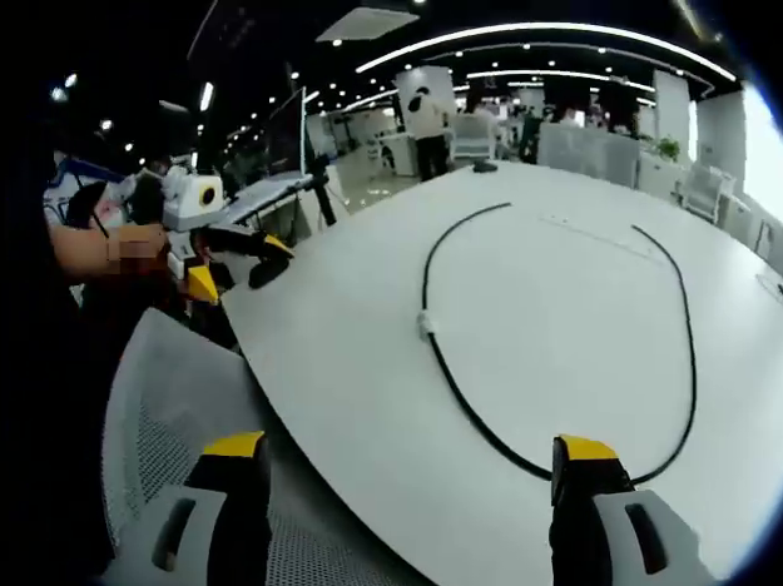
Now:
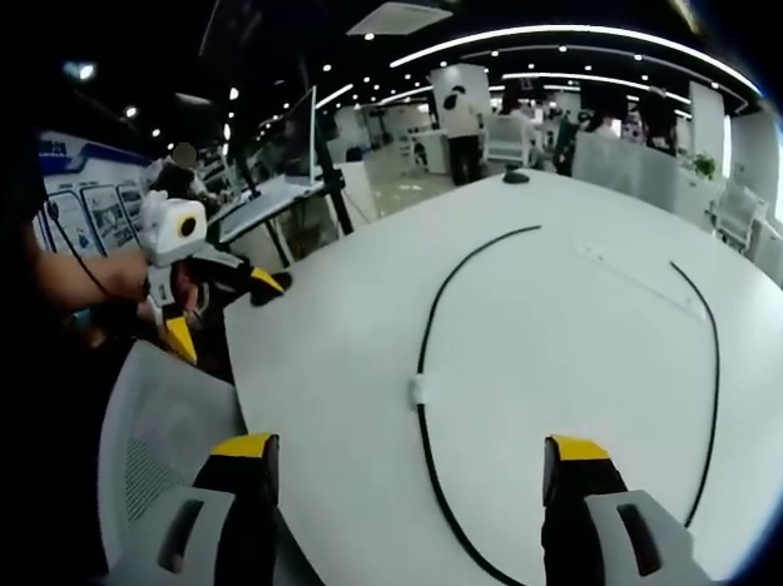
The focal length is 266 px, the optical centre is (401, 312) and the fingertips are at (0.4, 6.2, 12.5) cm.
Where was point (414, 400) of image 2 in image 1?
[424, 332]
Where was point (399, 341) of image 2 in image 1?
[399, 295]
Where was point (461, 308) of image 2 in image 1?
[452, 271]
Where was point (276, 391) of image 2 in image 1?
[287, 350]
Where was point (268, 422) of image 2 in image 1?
[283, 382]
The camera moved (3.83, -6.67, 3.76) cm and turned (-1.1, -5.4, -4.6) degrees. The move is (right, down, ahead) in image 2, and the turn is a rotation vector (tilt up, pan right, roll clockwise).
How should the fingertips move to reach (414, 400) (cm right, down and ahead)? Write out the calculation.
Same point in image 1: (424, 332)
Lens distortion: small
Corrected for the turn = (424, 332) rotated by (1.1, 5.4, 4.6) degrees = (448, 330)
Parallax in y = 330 - 400 = -70 px
Pixels from centre = 330 - 312 = 18 px
Depth = (focal length · move down - pixels from centre · move ahead) / parallax = (266 · (-6.67) - 18 · 3.76) / (-70) = (-1774.22 - 67.68) / (-70) = -1841.9 / (-70) = 26.3 cm
Right of the camera ≈ 1.3 cm
Down from the camera ≈ 9.1 cm
From the fingertips = (right, down, depth) - fingertips = (1.3, 9.1, 26.3) - (0.4, 6.2, 12.5) = (0.9, 2.9, 13.8) cm
Between the fingers? no
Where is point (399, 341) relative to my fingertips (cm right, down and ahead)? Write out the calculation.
Same point in image 1: (399, 295)
Lens distortion: small
Corrected for the turn = (399, 295) rotated by (1.1, 5.4, 4.6) degrees = (426, 291)
Parallax in y = 291 - 341 = -50 px
Pixels from centre = 291 - 312 = -21 px
Depth = (focal length · move down - pixels from centre · move ahead) / parallax = (266 · (-6.67) - (-21) · 3.76) / (-50) = (-1774.22 - (-78.96)) / (-50) = -1695.26 / (-50) = 33.9 cm
Right of the camera = (x - centre x) · depth / focal length = (399 - 401) · 33.9 / 266 = -0.3 cm
Down from the camera = (y - centre y) · depth / focal length = (341 - 312) · 33.9 / 266 = 3.7 cm
From the fingertips = (right, down, depth) - fingertips = (-0.3, 3.7, 33.9) - (0.4, 6.2, 12.5) = (-0.7, -2.5, 21.4) cm
Between the fingers? no
